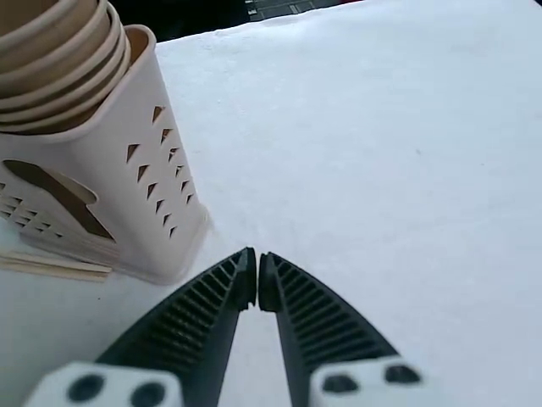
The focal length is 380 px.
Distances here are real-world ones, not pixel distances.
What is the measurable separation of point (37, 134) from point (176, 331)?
0.340ft

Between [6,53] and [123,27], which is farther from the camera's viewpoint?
[123,27]

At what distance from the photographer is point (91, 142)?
15.1 cm

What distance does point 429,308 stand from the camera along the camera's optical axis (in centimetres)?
26.7

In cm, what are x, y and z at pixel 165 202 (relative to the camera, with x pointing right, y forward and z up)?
(-6.5, 22.1, 0.1)

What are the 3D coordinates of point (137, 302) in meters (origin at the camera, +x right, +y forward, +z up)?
(-0.099, 0.270, -0.069)

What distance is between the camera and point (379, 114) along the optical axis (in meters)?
0.365

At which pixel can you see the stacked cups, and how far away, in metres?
(50,59), 0.130 metres

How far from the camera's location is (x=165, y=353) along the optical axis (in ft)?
0.283

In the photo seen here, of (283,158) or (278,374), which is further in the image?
(283,158)

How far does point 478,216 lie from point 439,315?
92mm

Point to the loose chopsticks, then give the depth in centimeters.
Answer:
(50, 265), 28.5 centimeters

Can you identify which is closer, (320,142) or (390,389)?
(390,389)

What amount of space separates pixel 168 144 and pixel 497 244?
251 mm

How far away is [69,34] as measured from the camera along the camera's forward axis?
13.2 centimetres

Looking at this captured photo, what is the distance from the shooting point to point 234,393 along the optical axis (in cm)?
24.0

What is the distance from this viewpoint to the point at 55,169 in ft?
0.537

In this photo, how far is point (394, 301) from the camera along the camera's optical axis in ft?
0.886

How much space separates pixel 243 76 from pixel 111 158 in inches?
10.21
